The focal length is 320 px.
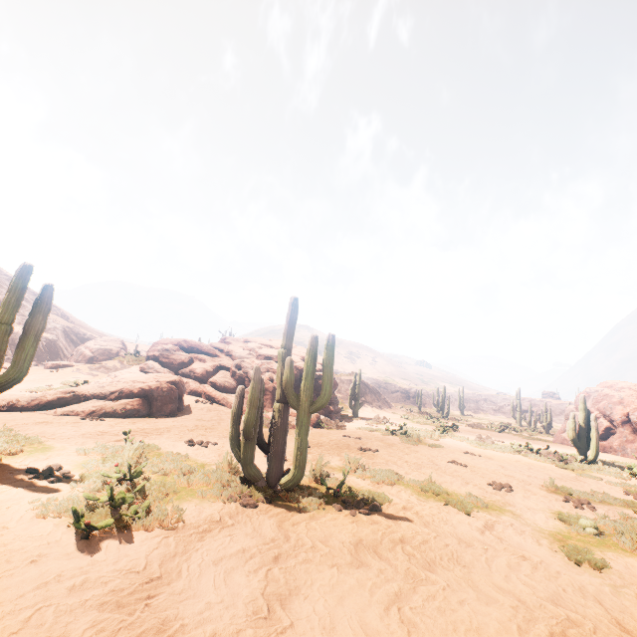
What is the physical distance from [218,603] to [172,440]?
678cm

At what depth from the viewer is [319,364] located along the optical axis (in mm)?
21938

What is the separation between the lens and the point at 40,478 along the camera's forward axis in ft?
17.3

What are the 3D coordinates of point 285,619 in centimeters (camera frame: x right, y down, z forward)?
(-29, 265, 281)

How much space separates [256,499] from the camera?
5.43 meters

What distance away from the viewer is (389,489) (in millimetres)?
7117

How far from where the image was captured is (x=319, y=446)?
1070 centimetres

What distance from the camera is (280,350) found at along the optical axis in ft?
22.6

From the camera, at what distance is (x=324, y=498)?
19.2ft

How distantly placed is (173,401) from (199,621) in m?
11.2

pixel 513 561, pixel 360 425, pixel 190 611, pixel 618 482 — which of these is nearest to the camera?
pixel 190 611

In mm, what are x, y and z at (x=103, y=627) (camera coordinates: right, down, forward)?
(-1678, 2407, 2480)

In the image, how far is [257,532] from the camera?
4.38 meters

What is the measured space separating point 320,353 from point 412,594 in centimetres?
7058

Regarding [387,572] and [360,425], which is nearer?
[387,572]

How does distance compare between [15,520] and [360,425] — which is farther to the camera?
[360,425]

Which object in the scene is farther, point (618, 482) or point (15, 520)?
point (618, 482)

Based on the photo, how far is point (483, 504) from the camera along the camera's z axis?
662cm

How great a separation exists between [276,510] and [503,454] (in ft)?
42.2

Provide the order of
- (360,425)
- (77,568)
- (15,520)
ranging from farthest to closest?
(360,425), (15,520), (77,568)

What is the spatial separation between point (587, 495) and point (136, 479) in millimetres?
10817

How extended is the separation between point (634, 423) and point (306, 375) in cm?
2430

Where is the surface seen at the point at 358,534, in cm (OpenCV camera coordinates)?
(59, 318, 468)
